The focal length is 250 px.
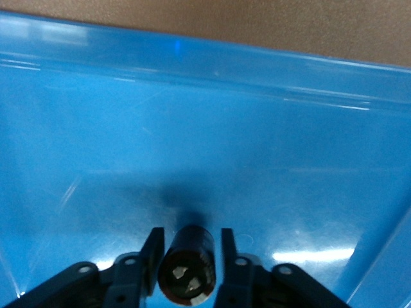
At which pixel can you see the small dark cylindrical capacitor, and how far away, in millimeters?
(189, 272), 132 millimeters

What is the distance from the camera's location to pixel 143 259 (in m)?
0.121

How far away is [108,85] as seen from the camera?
125 millimetres

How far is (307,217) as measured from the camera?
17.8 cm

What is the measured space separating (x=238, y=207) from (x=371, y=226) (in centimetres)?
10.6

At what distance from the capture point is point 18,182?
0.491 ft

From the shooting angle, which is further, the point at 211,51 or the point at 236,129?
the point at 236,129

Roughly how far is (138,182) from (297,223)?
116 millimetres

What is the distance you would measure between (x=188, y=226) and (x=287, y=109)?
0.329 ft

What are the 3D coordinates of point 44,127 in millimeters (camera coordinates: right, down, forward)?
(-89, -16, 134)

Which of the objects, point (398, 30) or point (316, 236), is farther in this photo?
point (316, 236)

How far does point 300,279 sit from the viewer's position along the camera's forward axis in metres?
0.102

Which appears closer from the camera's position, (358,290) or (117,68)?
(117,68)

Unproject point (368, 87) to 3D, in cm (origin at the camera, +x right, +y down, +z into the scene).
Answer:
(8.7, -3.8, 13.3)

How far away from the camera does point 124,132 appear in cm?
13.9

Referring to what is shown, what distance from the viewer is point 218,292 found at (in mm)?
89

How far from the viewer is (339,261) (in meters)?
0.203
